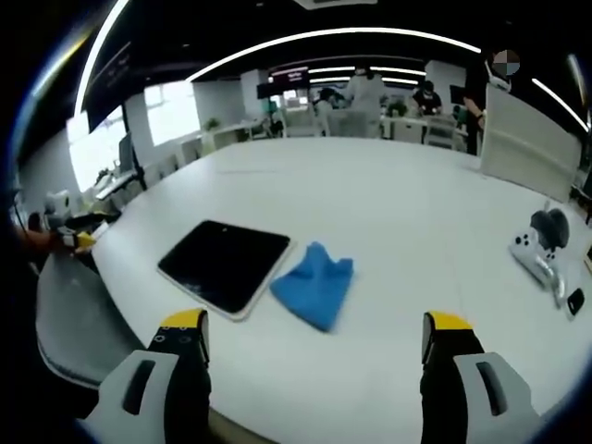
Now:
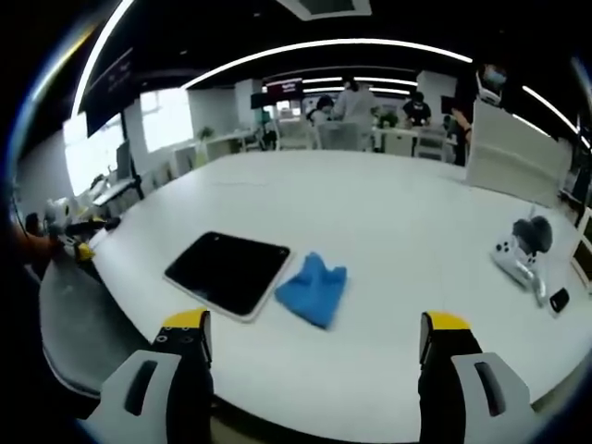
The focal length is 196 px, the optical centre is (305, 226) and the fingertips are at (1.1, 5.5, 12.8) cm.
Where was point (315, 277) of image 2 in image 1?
[317, 270]
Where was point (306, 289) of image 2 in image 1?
[307, 283]
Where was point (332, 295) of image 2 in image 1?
[336, 291]
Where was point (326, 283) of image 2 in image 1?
[329, 277]
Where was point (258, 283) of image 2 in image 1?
[254, 276]
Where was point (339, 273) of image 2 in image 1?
[345, 265]
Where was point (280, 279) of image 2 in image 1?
[278, 271]
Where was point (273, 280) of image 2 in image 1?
[270, 272]
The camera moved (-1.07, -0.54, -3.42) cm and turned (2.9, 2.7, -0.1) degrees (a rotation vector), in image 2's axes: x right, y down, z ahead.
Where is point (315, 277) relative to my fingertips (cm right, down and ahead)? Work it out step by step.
Match in image 1: (317, 270)
Lens distortion: small
With the camera's turn undone = (317, 270) rotated by (-2.9, -2.7, 0.1) degrees = (308, 280)
Shift in x = 308 - 315 = -7 px, too small to triangulate
Depth ≈ 28.1 cm
Right of the camera ≈ 1.4 cm
Down from the camera ≈ 7.5 cm
From the fingertips = (right, down, depth) - fingertips = (1.4, 7.5, 28.1) - (1.1, 5.5, 12.8) = (0.3, 2.0, 15.3) cm
Between the fingers? no
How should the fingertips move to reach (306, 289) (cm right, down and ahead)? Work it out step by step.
Match in image 1: (307, 283)
Lens distortion: small
With the camera's turn undone = (307, 283) rotated by (-2.9, -2.7, 0.1) degrees = (298, 294)
Shift in x = 298 - 306 = -8 px, too small to triangulate
Depth ≈ 26.9 cm
Right of the camera ≈ 0.1 cm
Down from the camera ≈ 8.9 cm
From the fingertips = (right, down, depth) - fingertips = (0.1, 8.9, 26.9) - (1.1, 5.5, 12.8) = (-1.0, 3.4, 14.1) cm
Between the fingers? no
